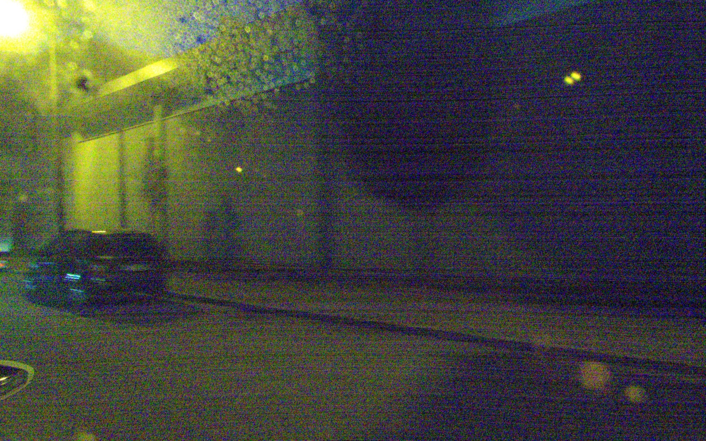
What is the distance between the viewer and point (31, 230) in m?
23.2

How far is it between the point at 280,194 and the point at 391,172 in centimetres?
592

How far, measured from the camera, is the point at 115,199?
17.7m

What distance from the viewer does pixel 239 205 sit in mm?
13234

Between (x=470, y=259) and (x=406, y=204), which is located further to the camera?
(x=470, y=259)

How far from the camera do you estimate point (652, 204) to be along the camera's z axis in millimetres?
7180

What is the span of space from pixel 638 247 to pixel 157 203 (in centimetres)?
1467

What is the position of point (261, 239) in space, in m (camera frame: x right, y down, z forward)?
(-3.21, 0.40, 12.66)

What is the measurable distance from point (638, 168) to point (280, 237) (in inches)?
382

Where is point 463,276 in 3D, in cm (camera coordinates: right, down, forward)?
(274, 118, 900)

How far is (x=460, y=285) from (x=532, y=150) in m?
3.38

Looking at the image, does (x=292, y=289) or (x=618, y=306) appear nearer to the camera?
(x=618, y=306)

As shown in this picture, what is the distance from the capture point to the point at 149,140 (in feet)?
44.2

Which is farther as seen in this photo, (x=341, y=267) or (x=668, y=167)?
(x=341, y=267)

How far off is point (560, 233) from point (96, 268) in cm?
961

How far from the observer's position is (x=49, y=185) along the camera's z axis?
71.0 feet

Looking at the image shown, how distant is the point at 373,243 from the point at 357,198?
1380mm

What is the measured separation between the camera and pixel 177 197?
15134mm

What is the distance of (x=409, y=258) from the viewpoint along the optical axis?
32.3 feet

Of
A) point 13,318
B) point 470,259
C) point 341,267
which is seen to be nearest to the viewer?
point 13,318

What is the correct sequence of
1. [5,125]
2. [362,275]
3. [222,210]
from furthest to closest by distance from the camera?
[5,125] → [222,210] → [362,275]

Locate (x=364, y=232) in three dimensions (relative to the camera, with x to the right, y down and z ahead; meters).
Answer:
(0.32, 0.14, 10.56)

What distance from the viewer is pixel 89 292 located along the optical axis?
6874 mm
